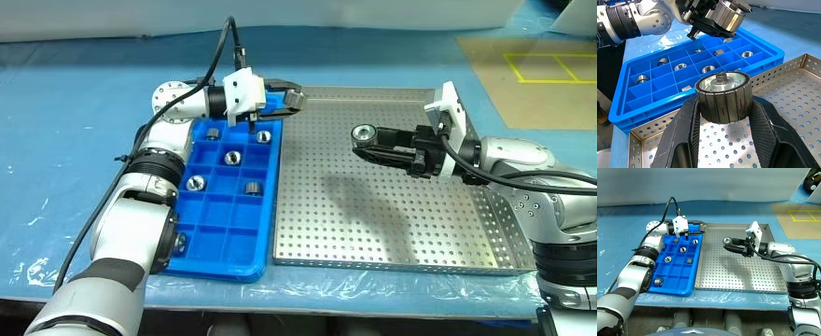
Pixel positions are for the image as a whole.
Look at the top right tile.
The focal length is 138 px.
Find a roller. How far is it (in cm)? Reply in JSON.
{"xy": [723, 95], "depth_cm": 7.6}
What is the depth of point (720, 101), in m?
0.078
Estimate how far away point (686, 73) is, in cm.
34.3
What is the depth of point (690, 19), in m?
0.189
